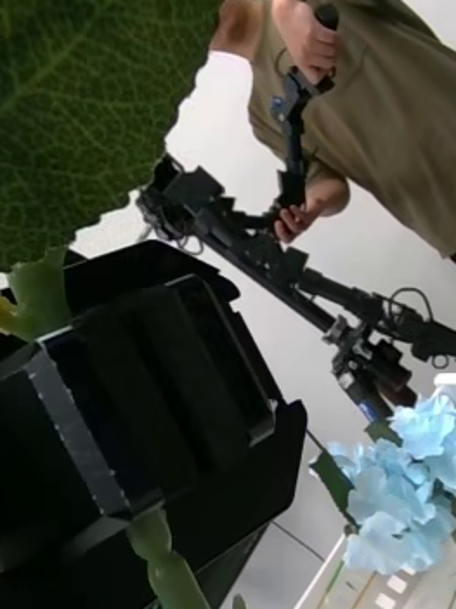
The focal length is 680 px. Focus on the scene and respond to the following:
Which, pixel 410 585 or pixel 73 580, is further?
pixel 410 585

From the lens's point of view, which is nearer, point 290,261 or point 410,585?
point 410,585

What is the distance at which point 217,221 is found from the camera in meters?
1.068

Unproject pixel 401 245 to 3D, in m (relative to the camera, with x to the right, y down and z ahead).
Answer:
(0.596, -0.199, 2.336)

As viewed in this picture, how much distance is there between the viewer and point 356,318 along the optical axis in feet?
3.647

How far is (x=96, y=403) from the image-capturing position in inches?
3.08

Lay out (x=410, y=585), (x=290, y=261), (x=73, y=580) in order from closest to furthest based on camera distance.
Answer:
(x=73, y=580), (x=410, y=585), (x=290, y=261)

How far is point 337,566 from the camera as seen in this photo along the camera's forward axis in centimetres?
75.2

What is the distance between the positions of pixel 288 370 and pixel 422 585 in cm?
158.4

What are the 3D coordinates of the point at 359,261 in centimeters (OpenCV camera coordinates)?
(45.3, -14.5, 233.9)

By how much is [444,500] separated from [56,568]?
0.564 metres

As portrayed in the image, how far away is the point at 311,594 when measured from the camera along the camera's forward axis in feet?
2.475

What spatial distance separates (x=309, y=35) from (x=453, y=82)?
1.080ft

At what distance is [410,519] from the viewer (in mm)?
597

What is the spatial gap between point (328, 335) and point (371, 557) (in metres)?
0.576

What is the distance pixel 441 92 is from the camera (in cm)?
128.5

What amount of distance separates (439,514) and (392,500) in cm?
4.6

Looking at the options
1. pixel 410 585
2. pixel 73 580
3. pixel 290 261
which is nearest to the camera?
pixel 73 580

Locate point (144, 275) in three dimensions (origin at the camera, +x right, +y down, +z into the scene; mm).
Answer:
(-18, -6, 152)

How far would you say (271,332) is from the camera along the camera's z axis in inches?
91.25

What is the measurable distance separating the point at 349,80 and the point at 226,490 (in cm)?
131.5

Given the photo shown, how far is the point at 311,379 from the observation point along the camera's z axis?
2304 mm
